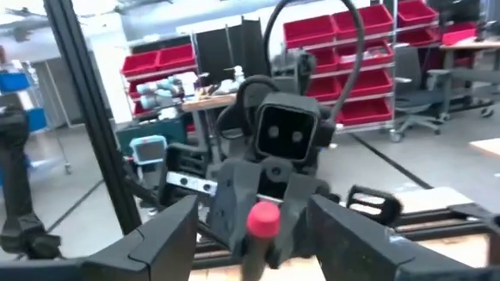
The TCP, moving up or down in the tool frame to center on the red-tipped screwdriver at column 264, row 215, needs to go 1.2 cm down.
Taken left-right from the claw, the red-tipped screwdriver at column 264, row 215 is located 0.6 cm right.
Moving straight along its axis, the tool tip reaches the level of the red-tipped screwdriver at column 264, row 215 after 1.1 cm.
